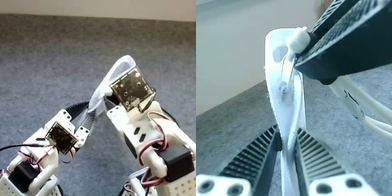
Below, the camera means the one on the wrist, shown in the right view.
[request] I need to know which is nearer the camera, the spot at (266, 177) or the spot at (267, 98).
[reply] spot at (266, 177)
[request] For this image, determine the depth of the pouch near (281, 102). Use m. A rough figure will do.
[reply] 0.12
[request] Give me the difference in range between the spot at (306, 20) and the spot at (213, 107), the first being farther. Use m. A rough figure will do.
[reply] 0.09
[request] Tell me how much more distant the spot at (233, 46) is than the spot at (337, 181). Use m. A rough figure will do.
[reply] 0.36
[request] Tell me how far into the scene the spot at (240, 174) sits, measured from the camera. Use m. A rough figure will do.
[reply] 0.09
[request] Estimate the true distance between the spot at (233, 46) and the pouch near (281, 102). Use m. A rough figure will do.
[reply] 0.37
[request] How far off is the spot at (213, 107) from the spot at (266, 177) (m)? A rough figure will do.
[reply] 0.40
